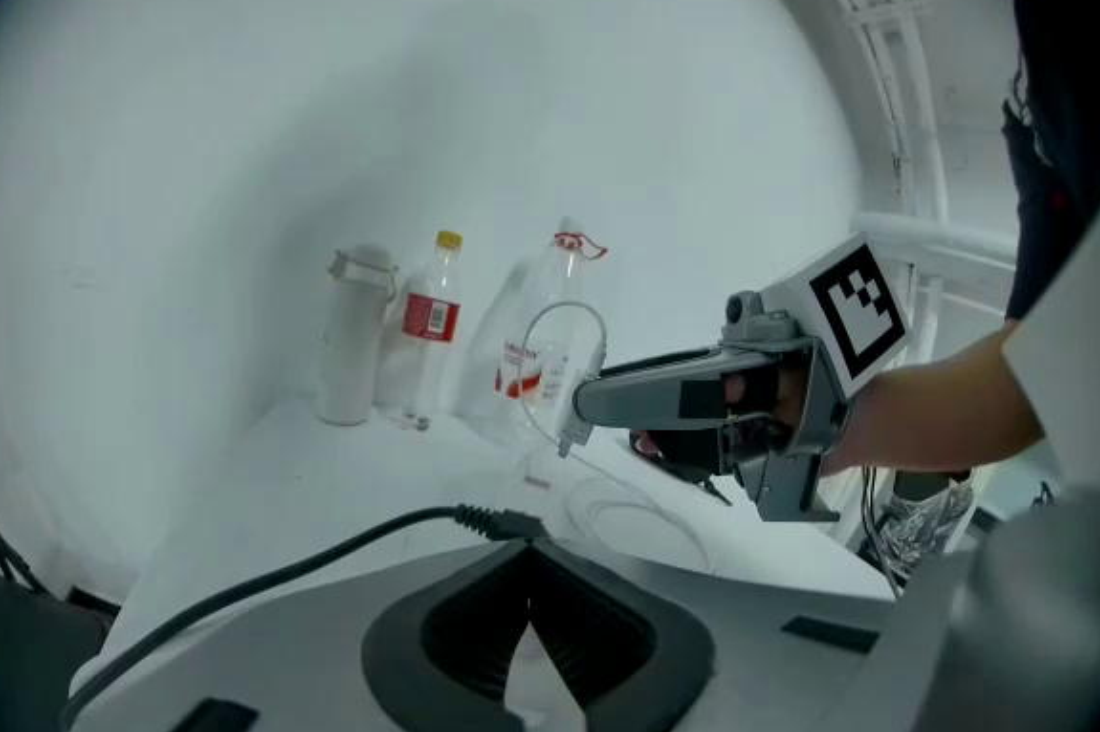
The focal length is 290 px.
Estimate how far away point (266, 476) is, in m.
0.195
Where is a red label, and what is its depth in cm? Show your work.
Pixel: (429, 320)
Edge pixels: (406, 313), (455, 325)
Apparent span = √((455 - 406)² + (325 - 313)²) = 50 px
True span ≈ 5.7 cm
Depth = focal length · true span / apparent span = 290 · 5.7 / 50 = 33.1 cm
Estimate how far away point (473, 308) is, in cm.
39.4
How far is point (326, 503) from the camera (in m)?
0.198
